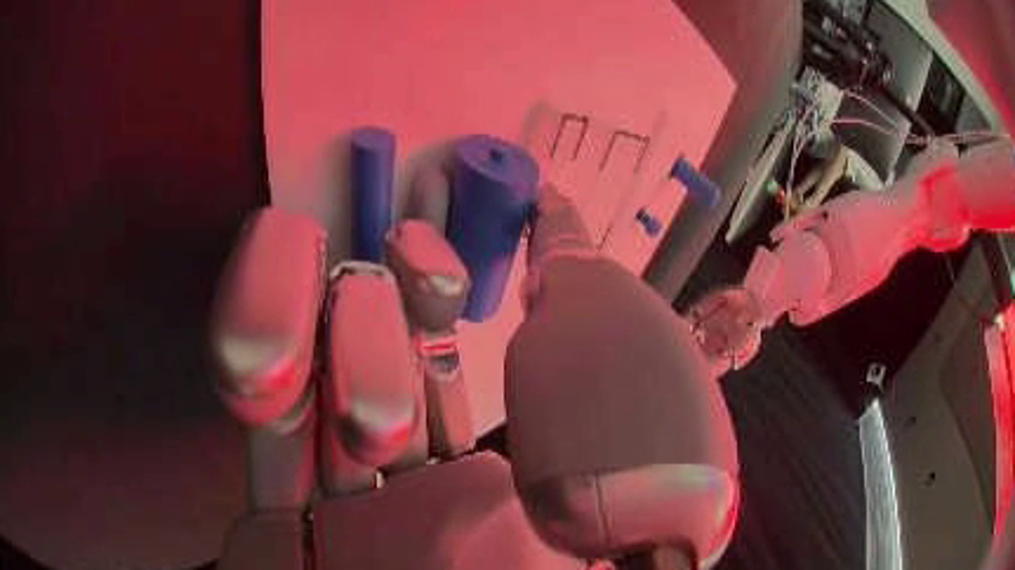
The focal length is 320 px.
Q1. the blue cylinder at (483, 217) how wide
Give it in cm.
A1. 2.7 cm

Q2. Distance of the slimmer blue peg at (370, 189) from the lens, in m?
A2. Maybe 0.094 m.

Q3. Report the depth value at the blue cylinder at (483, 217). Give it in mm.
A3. 111 mm or so.

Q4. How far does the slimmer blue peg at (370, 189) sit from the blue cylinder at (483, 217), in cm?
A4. About 3.9 cm.

